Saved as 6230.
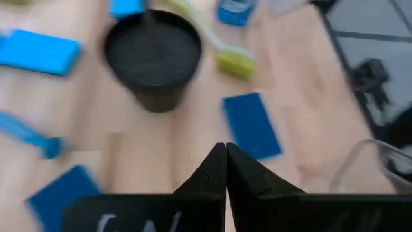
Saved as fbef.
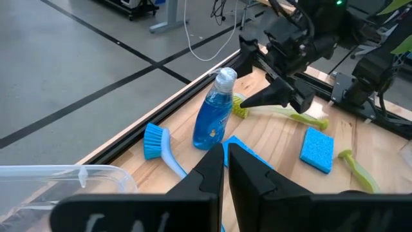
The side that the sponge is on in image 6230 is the left.
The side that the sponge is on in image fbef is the right.
